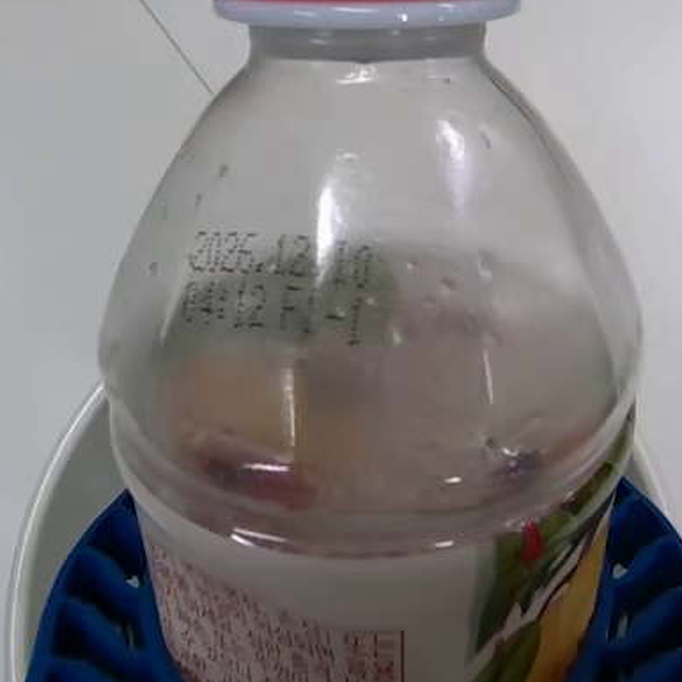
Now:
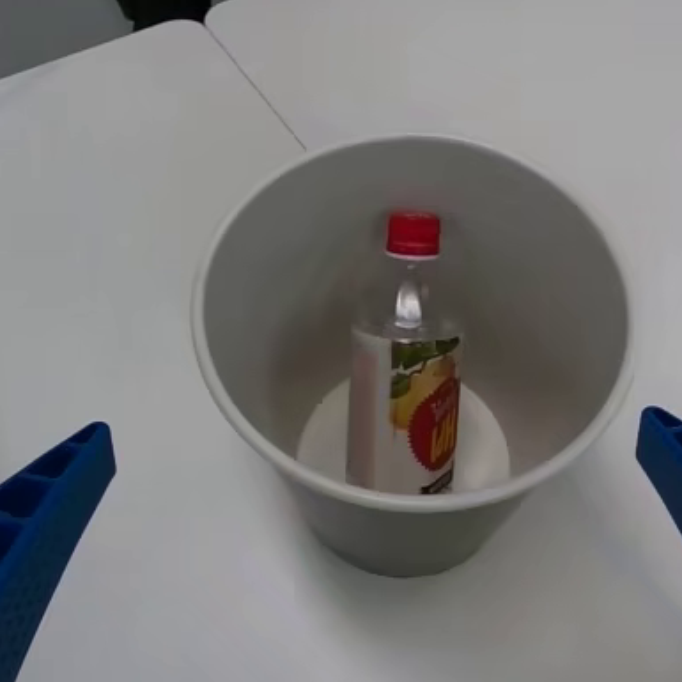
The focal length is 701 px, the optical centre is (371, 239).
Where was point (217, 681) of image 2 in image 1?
out of view
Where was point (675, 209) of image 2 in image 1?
out of view
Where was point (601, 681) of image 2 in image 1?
out of view
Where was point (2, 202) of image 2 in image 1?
out of view
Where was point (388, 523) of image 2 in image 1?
out of view
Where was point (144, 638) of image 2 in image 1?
out of view
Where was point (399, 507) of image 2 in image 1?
out of view
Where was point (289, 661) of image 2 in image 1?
out of view
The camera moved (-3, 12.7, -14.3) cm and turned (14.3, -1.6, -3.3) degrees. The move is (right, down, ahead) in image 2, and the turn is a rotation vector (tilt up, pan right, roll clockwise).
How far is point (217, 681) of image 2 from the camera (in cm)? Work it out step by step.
Same point in image 1: out of view, so can't triangulate
Depth by eye ≈ 42.0 cm
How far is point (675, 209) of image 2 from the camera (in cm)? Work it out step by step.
Same point in image 1: out of view, so can't triangulate
Depth by eye ≈ 64.2 cm
